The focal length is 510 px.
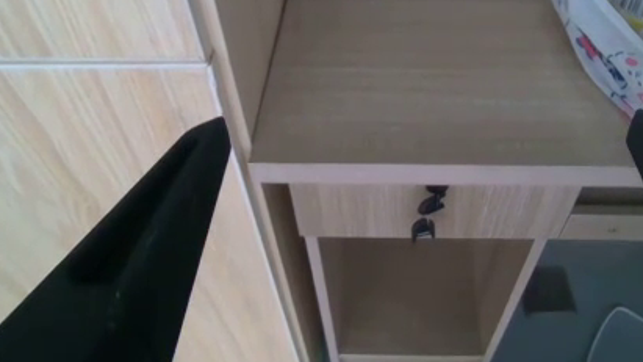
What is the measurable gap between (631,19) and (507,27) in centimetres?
14.2

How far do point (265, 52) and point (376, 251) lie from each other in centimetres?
56.0

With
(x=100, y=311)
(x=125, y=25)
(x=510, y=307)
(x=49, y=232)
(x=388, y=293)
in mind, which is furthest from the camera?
(x=388, y=293)

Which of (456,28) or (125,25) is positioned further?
(456,28)

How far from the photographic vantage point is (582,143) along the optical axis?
474 millimetres

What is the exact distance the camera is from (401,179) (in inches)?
19.12

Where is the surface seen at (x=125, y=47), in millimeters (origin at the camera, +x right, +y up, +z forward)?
(-140, 95, 386)

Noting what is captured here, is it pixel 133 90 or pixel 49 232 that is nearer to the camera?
pixel 133 90

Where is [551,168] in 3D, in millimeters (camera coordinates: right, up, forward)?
(216, 10, 467)

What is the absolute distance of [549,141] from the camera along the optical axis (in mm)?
481

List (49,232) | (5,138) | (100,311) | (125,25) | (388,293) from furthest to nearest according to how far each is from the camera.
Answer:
(388,293) > (49,232) > (5,138) > (125,25) > (100,311)

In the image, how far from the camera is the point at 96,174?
49.1 centimetres

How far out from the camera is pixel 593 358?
0.975 m

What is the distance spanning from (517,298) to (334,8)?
0.477 meters

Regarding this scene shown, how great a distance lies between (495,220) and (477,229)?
0.024m

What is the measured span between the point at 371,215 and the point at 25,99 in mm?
323

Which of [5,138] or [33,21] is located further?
[5,138]

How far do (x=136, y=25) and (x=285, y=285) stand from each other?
37.2 centimetres

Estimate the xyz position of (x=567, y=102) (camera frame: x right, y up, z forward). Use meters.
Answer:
(0.250, 0.078, 0.502)

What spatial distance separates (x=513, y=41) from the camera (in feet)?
1.829

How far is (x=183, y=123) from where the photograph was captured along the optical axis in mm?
439

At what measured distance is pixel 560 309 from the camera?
1.029m

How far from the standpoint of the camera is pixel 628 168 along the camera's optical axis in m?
0.452
